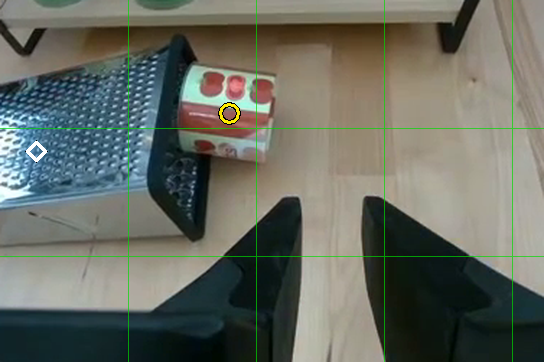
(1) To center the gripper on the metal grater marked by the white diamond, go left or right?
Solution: Left.
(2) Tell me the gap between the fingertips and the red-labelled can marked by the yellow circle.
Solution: Around 19.5 cm.
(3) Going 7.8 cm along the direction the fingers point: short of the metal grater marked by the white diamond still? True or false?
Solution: True.
